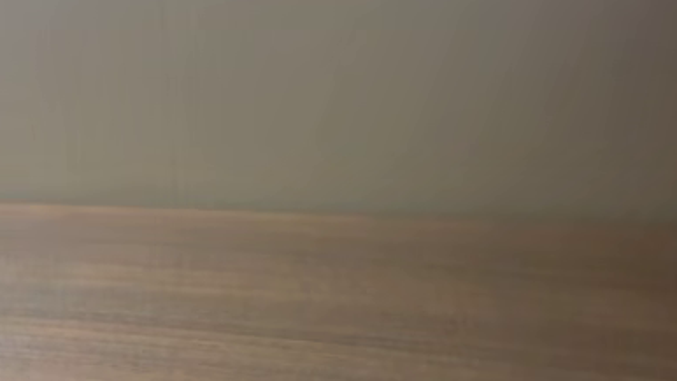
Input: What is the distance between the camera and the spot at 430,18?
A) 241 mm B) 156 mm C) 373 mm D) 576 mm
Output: D
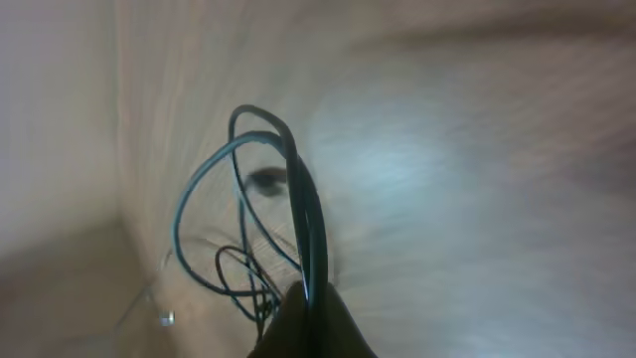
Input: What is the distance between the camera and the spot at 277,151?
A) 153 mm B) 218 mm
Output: B
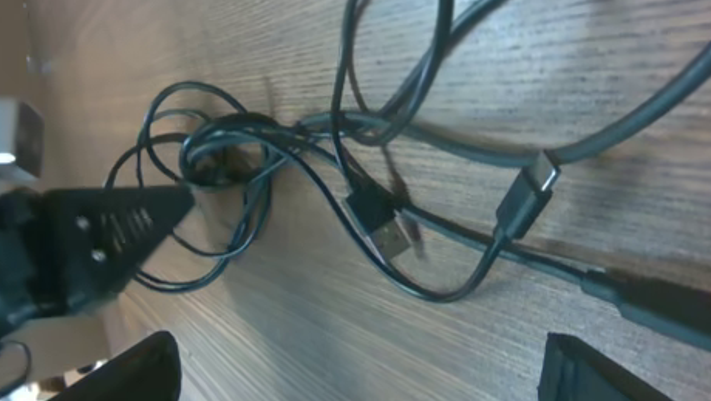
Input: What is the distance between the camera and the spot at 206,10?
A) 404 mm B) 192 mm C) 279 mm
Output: C
